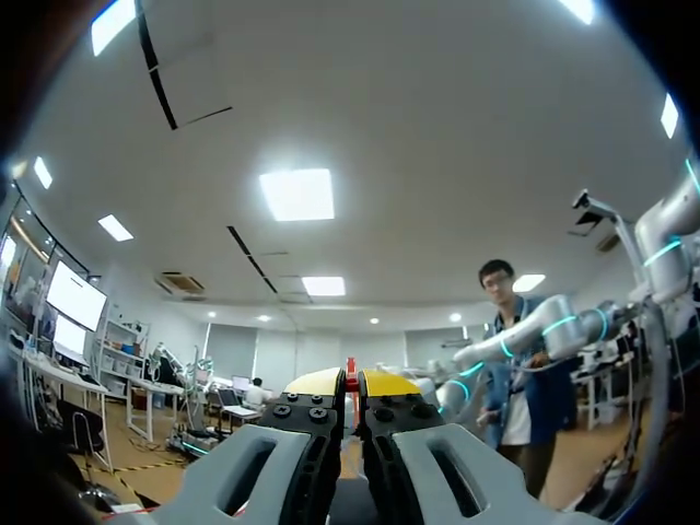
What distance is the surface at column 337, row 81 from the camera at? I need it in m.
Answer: The surface at column 337, row 81 sits about 1.05 m away.
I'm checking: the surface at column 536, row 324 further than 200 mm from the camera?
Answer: yes
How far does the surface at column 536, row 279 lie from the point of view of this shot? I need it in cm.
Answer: The depth is 341 cm.
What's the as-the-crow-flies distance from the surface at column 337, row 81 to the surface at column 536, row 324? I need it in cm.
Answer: About 154 cm, straight-line.
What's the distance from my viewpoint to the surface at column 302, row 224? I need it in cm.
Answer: Approximately 228 cm.
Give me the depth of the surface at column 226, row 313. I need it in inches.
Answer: About 180 in.
